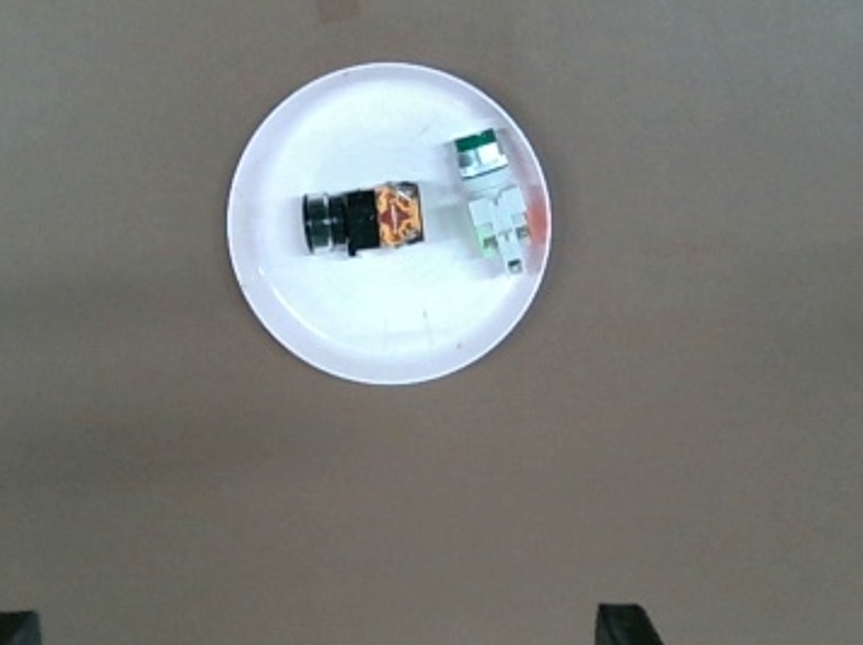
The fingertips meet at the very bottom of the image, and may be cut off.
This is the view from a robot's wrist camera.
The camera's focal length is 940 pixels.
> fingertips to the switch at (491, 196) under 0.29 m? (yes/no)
no
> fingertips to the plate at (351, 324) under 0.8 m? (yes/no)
yes
